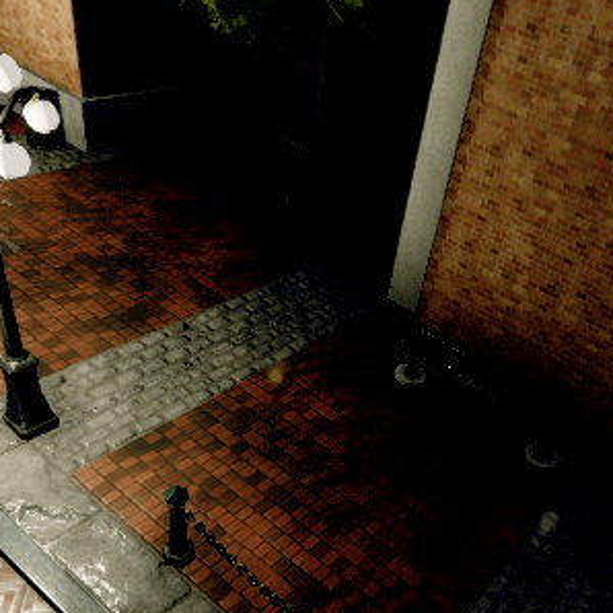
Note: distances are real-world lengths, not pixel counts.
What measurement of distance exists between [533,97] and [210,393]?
4.71m

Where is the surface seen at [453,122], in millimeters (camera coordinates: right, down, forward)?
(1856, -2191, 8565)

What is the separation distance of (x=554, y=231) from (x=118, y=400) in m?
5.16

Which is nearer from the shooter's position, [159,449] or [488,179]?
[159,449]

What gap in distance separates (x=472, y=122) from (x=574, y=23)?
1.50 meters

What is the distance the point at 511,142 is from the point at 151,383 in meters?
4.81

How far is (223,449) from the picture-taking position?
7.09m

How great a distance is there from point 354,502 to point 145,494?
2.08 m

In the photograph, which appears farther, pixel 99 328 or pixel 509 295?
pixel 99 328

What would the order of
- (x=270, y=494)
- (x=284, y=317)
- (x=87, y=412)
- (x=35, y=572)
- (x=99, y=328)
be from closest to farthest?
(x=35, y=572) < (x=270, y=494) < (x=87, y=412) < (x=99, y=328) < (x=284, y=317)

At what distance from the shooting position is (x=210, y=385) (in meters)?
7.93

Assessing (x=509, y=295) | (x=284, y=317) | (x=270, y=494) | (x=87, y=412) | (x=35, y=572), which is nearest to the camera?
(x=35, y=572)

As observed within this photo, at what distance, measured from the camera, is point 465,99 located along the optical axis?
836cm

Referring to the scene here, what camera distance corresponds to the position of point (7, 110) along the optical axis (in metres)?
5.73

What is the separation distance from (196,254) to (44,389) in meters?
3.57

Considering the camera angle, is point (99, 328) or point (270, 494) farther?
point (99, 328)

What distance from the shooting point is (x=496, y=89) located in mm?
7277

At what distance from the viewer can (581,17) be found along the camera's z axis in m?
6.49

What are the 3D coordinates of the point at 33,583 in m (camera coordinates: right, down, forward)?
(-2.29, 2.35, 5.53)

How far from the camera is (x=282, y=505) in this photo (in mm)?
6506

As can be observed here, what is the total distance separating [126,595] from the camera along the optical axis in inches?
216

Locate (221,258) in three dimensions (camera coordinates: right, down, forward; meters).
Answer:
(-1.23, -0.63, 10.48)

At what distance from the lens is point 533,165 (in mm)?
7206
